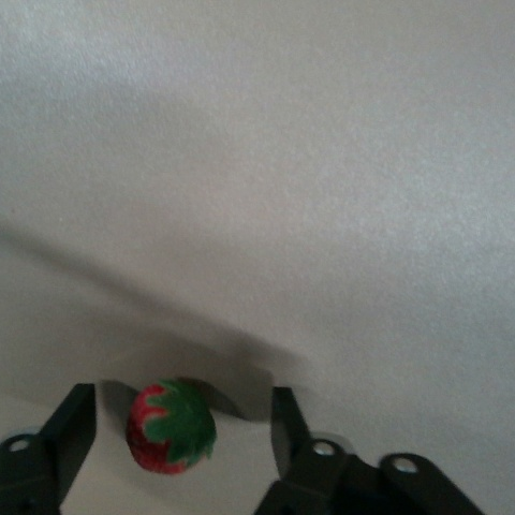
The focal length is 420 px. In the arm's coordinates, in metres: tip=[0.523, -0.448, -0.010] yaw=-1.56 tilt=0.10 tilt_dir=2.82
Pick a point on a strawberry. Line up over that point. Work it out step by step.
Strawberry: pixel (172, 428)
Where the gripper would land: (183, 419)
Error right in the image ≈ -0.001 m
Error up in the image ≈ 0.013 m, ignoring height (the point only appears below the landing spot because of the viewpoint)
Image right, in the arm's axes = (cos(yaw), sin(yaw)) = (cos(-1.56), sin(-1.56)) = (0.011, -1.000)
Image up, in the arm's axes = (-sin(yaw), cos(yaw)) = (1.000, 0.011)
Move = error right · image right + error up · image up = -0.001 · (0.011, -1.000) + 0.013 · (1.000, 0.011) = (0.013, 0.001) m
New position = tip + move = (0.523, -0.448) + (0.013, 0.001) = (0.536, -0.447) m
Distance to move = √(0.013² + 0.001²) = 0.013 m
Lined up before moving (within 0.02 m)? 0.013 < 0.02, so yes
